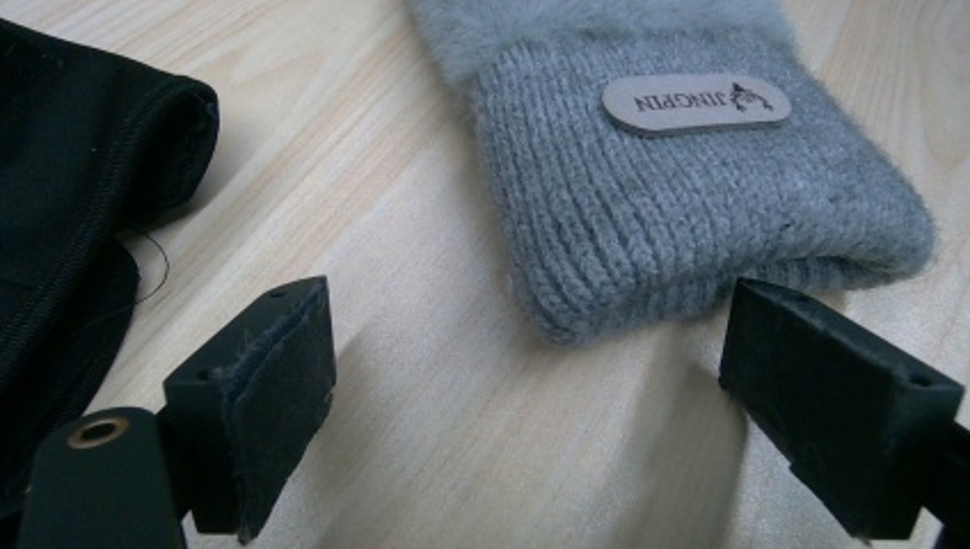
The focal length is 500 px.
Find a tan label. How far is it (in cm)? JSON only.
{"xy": [696, 104], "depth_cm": 9.7}
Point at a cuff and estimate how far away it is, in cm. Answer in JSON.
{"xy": [689, 193], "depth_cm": 8.8}
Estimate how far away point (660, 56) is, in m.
0.108
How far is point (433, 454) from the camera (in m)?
0.098
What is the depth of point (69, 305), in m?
0.102
